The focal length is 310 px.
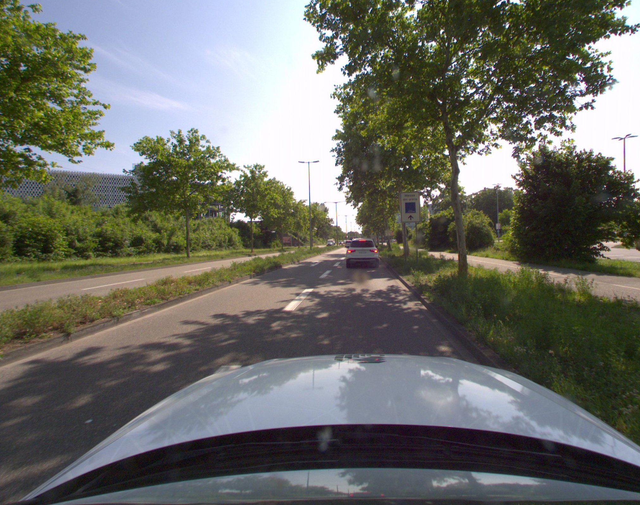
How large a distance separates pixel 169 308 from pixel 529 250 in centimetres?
1708

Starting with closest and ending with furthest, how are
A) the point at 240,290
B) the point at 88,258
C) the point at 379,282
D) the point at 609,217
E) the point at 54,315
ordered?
1. the point at 54,315
2. the point at 240,290
3. the point at 379,282
4. the point at 609,217
5. the point at 88,258

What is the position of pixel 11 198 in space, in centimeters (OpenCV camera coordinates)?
(-2763, -493, 3125)

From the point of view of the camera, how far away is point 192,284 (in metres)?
9.73

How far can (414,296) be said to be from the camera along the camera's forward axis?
766 cm

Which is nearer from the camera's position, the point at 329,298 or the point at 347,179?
the point at 329,298

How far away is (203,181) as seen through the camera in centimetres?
2770

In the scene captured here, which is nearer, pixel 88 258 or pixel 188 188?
pixel 188 188

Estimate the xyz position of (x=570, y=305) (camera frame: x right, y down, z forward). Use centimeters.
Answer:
(494, 104, 556)

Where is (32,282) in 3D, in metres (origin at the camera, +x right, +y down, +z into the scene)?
(-11.08, 1.11, 13.52)

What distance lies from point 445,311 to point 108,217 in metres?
44.8

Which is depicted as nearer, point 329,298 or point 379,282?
point 329,298

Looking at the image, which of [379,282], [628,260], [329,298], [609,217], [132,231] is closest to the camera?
[329,298]

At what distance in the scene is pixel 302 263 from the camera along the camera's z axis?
2198 cm

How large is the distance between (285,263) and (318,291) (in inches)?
404

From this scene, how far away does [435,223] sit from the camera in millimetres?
37847

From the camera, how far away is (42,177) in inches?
661

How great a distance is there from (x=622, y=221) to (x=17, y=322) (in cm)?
2145

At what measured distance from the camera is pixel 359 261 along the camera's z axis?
52.8 ft

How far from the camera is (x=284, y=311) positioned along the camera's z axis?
22.4 feet

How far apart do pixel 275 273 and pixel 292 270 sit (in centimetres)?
148

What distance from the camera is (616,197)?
1310cm

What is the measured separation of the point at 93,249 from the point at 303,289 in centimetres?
3143
